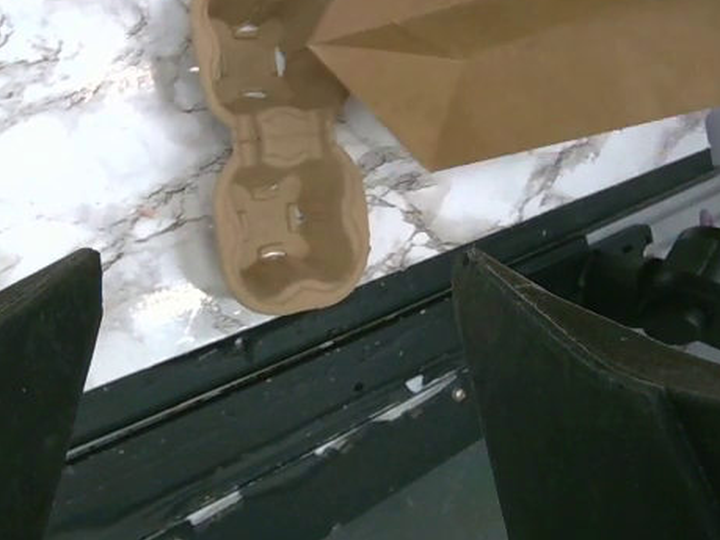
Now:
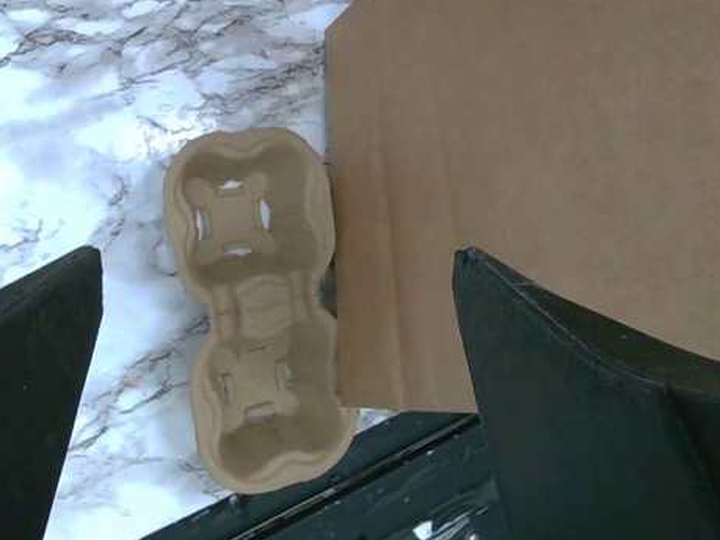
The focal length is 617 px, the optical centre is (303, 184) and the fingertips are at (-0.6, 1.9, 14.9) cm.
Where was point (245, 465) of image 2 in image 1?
[263, 289]
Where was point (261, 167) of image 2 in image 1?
[278, 12]
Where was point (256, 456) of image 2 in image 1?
[272, 283]
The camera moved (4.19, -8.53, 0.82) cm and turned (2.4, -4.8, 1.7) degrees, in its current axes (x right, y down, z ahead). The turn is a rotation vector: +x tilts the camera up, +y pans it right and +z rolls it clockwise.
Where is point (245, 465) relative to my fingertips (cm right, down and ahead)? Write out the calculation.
Match in image 1: (263, 289)
Lens distortion: small
Without the rotation = (263, 289) rotated by (-2.4, 4.8, -1.7) degrees = (318, 316)
Shift in y = 316 - 465 = -149 px
Pixels from centre = 316 - 184 = 132 px
Depth = (focal length × move down - pixels from centre × move ahead) / shift = (617 × (-8.53) - 132 × 0.82) / (-149) = (-5263.01 - 108.24) / (-149) = -5371.25 / (-149) = 36.0 cm
Right of the camera = (x - centre x) × depth / focal length = (245 - 303) × 36.0 / 617 = -3.4 cm
Down from the camera = (y - centre y) × depth / focal length = (465 - 184) × 36.0 / 617 = 16.4 cm
From the fingertips = (right, down, depth) - fingertips = (-3.4, 16.4, 36.0) - (-0.6, 1.9, 14.9) = (-2.8, 14.5, 21.1) cm
Between the fingers? no
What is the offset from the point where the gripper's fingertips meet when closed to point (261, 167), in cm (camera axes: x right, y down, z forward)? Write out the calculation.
Match in image 1: (278, 12)
Lens distortion: small
Without the rotation = (278, 12) rotated by (-2.4, 4.8, -1.7) degrees = (325, 40)
Shift in y = 40 - 167 = -127 px
Pixels from centre = 40 - 184 = -144 px
Depth = (focal length × move down - pixels from centre × move ahead) / shift = (617 × (-8.53) - (-144) × 0.82) / (-127) = (-5263.01 - (-118.08)) / (-127) = -5144.93 / (-127) = 40.5 cm
Right of the camera = (x - centre x) × depth / focal length = (261 - 303) × 40.5 / 617 = -2.8 cm
Down from the camera = (y - centre y) × depth / focal length = (167 - 184) × 40.5 / 617 = -1.1 cm
From the fingertips = (right, down, depth) - fingertips = (-2.8, -1.1, 40.5) - (-0.6, 1.9, 14.9) = (-2.2, -3.0, 25.6) cm
Between the fingers? no
